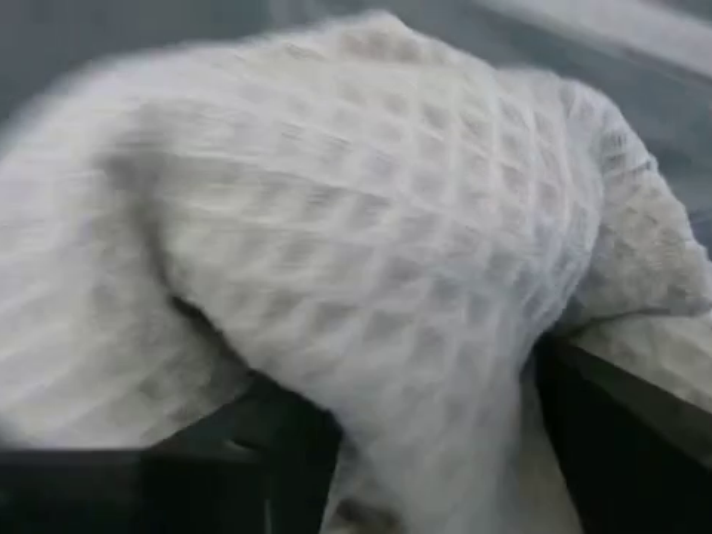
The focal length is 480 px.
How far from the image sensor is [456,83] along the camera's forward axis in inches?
3.16

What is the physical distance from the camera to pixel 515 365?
79 millimetres

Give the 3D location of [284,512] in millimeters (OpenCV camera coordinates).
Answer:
(-9, 32, 63)

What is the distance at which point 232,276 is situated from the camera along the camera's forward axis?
72mm

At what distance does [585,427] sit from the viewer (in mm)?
80

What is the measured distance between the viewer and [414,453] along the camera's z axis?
75 mm

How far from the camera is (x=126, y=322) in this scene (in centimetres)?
7.7

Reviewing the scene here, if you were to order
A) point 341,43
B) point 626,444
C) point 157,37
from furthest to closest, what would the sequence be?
1. point 157,37
2. point 341,43
3. point 626,444

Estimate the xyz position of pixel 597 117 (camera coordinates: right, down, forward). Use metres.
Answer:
(0.045, -0.028, 0.086)

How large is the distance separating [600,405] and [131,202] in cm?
8.2

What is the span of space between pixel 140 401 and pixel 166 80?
5.1cm

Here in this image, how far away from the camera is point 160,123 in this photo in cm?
7.4

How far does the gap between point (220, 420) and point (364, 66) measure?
60 millimetres

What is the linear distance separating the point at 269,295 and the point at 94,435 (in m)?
0.034

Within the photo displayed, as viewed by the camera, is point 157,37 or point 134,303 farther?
point 157,37

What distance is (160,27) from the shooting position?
21.8cm

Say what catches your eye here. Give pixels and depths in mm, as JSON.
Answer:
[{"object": "white towel", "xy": [438, 341], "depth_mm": 72}]

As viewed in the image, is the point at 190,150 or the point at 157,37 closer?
the point at 190,150
